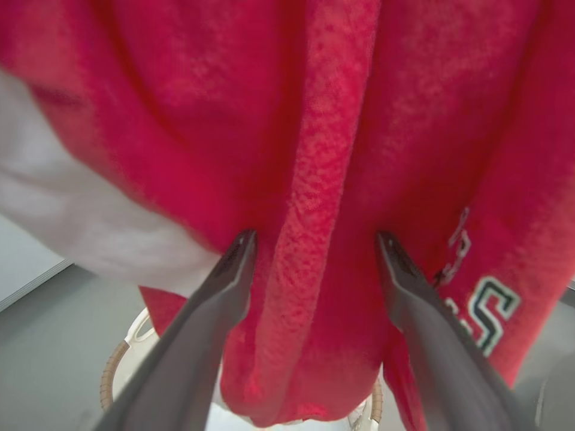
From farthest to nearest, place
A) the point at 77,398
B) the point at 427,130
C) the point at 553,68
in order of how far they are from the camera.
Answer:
1. the point at 77,398
2. the point at 427,130
3. the point at 553,68

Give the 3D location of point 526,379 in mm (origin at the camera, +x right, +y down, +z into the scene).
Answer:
(402, 277, 458)

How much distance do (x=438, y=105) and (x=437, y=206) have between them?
0.111ft

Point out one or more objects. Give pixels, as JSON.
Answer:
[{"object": "basket", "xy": [112, 366]}]

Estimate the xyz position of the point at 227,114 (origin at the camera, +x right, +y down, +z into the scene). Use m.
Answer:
(-0.018, -0.030, 0.089)

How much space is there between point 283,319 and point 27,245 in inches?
22.10

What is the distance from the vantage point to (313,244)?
85mm

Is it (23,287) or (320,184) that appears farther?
(23,287)

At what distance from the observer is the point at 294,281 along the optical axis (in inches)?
3.54

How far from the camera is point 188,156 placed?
9.7 centimetres

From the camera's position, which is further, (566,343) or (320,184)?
(566,343)

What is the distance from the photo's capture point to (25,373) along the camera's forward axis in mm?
476

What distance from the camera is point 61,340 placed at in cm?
51.7

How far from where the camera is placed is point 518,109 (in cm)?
6.9

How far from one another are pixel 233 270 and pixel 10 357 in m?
0.646

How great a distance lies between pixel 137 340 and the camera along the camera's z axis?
0.375 metres

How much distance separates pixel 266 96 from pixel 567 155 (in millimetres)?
75

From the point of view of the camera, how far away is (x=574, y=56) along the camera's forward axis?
57 millimetres
